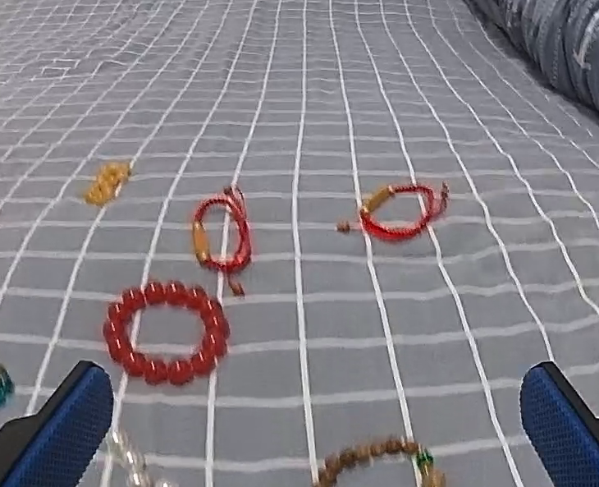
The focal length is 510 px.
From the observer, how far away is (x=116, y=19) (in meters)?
0.865

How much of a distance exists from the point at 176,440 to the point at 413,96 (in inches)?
19.85

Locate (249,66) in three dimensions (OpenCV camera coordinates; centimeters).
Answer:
(-7.1, -24.7, 67.6)

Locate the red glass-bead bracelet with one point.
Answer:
[166, 333]

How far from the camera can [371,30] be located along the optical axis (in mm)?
833

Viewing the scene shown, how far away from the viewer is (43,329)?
276 millimetres

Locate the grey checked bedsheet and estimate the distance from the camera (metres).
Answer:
[473,154], 0.460 metres

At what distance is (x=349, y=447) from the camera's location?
23.0cm

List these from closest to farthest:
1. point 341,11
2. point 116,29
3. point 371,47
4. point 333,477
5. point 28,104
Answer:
point 333,477 → point 28,104 → point 371,47 → point 116,29 → point 341,11

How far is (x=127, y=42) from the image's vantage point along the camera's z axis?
0.751 metres

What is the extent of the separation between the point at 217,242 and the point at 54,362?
0.457 ft

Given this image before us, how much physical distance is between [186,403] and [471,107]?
49.1cm

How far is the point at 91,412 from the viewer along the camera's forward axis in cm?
9.9

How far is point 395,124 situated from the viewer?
52.0 cm

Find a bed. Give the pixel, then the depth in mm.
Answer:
(390, 89), 614 mm

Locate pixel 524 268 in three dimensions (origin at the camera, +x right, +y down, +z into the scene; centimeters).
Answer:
(15.8, 1.9, 33.0)

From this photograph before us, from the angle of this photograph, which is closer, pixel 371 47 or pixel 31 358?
pixel 31 358

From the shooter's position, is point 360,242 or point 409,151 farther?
point 409,151

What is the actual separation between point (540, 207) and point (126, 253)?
32.2 cm

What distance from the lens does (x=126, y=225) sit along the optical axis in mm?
359
